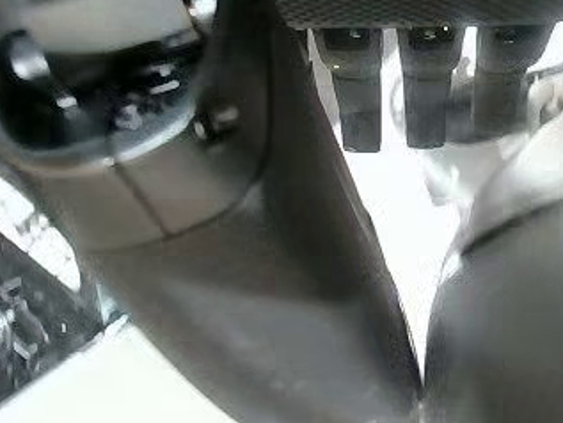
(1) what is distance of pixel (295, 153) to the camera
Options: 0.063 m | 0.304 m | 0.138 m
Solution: 0.063 m
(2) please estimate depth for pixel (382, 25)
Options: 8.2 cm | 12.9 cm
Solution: 8.2 cm
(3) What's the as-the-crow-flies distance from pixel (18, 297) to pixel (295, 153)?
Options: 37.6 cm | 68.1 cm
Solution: 68.1 cm
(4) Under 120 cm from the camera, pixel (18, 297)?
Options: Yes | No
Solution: Yes
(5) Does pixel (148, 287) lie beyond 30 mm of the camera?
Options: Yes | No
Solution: Yes
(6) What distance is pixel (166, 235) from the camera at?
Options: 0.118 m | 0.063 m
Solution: 0.063 m
